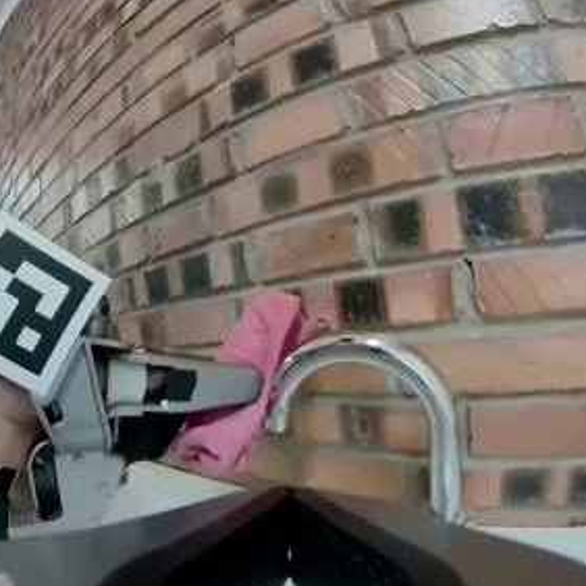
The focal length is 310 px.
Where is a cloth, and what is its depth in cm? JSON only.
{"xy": [256, 348], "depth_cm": 22.9}
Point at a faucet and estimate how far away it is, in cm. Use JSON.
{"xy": [391, 362], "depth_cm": 19.3}
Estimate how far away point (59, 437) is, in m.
0.12
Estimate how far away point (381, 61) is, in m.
0.22
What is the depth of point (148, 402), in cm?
16.9
